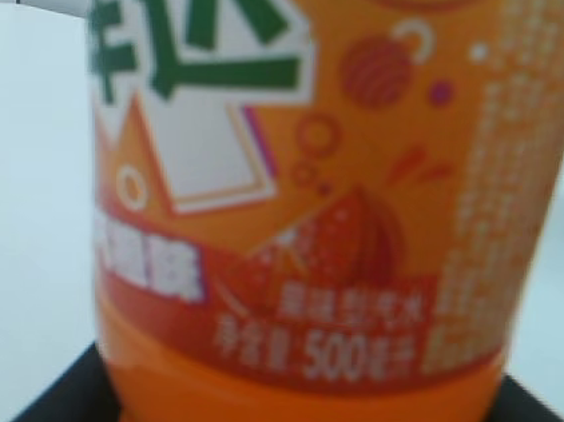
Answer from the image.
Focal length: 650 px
Question: how far the spot at (x=74, y=322) from the spot at (x=553, y=354)
Answer in cm.
Answer: 18.2

Question: how far the spot at (x=560, y=309) from the spot at (x=56, y=156)
Answer in cm.
Answer: 24.9

Question: how far the spot at (x=48, y=159) from the spot at (x=63, y=152)
Answer in cm.
Answer: 1.1

Question: Compared with the spot at (x=553, y=354), is the spot at (x=56, y=156) closer to the camera?
Answer: Nope

Question: For this image, determine the depth of the spot at (x=74, y=322). Answer in cm.
Answer: 22.4

